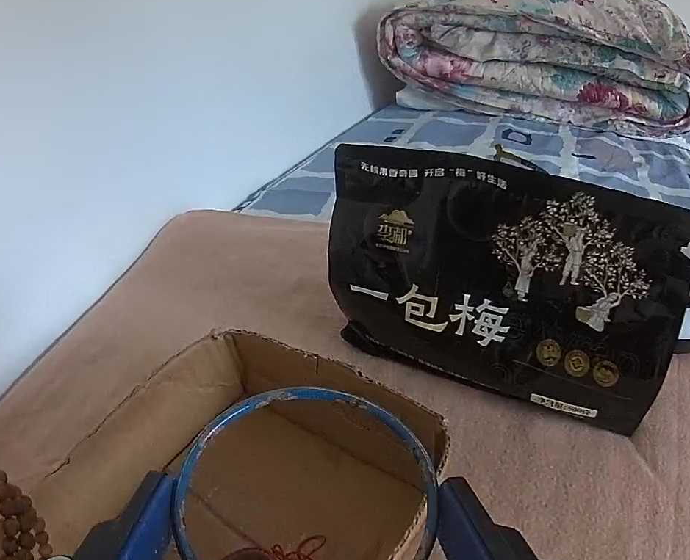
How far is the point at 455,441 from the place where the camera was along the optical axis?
26.5 centimetres

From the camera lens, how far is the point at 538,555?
19.3cm

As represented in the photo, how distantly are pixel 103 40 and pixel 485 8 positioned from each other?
715mm

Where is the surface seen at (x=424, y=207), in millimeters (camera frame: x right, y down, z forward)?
(50, -46, 279)

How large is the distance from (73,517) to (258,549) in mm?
118

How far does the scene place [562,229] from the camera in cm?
23.4

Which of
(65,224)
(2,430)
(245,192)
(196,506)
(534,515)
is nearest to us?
(534,515)

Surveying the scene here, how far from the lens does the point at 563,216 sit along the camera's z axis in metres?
0.231

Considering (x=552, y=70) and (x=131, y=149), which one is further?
(x=552, y=70)

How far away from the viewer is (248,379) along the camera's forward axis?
0.297m

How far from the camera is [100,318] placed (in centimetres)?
42.2

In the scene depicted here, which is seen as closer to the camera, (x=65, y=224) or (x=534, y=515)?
(x=534, y=515)

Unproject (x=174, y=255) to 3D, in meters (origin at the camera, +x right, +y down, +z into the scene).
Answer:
(-0.191, -0.032, 0.489)

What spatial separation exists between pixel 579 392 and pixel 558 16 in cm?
81.5

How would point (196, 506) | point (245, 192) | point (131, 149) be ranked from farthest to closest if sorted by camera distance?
point (245, 192), point (131, 149), point (196, 506)

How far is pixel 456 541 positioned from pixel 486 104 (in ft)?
3.208

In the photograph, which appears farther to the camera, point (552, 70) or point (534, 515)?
point (552, 70)

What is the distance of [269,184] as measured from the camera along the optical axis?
69.3 cm

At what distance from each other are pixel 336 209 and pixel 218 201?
0.369 metres

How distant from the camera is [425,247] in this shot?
28.4 cm

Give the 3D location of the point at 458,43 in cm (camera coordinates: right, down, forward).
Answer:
(25.0, -51.4, 85.8)

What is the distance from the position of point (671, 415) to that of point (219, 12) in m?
0.693

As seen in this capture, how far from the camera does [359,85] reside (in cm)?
96.8
